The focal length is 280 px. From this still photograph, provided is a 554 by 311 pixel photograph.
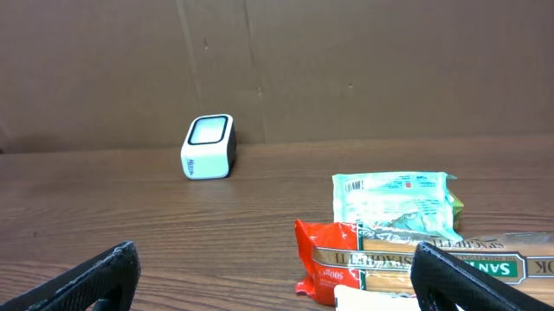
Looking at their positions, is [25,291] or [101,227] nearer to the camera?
[25,291]

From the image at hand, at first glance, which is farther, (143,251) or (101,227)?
(101,227)

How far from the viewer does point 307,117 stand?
2.022ft

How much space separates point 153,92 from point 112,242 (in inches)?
15.20

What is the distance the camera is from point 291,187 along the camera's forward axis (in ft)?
1.55

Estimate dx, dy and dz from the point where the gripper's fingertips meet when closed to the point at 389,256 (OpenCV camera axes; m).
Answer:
(0.106, 0.060, 0.164)

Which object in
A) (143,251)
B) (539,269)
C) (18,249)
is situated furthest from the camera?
(18,249)

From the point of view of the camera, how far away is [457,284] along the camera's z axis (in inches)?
2.84

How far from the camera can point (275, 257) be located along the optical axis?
0.34 metres

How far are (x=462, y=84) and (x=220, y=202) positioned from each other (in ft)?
1.63

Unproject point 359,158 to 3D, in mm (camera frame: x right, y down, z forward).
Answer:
(162, 8, 533)

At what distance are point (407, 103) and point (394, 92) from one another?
0.04 m

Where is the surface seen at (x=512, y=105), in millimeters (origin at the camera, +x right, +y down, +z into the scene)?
(450, -92, 527)

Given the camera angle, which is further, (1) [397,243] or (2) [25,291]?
(2) [25,291]

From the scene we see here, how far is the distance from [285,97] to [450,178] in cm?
34.5

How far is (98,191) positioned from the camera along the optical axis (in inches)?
21.44

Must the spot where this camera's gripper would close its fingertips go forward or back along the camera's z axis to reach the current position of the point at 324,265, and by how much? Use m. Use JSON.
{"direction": "forward", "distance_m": 0.170}

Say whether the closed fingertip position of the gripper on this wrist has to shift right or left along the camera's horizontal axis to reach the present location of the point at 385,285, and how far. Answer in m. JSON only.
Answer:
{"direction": "right", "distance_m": 0.101}

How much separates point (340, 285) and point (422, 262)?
18.7cm

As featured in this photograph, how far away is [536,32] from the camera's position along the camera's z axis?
47.2 cm

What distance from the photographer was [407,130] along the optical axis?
58.4cm

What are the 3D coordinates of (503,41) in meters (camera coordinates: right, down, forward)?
(0.400, -0.197, 0.487)

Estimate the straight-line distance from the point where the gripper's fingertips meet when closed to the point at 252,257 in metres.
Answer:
0.27

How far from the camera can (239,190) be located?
1.586ft

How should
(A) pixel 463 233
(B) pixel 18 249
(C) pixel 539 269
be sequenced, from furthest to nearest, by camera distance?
(B) pixel 18 249, (A) pixel 463 233, (C) pixel 539 269

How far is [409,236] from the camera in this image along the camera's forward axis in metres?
0.27

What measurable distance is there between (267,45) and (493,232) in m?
0.48
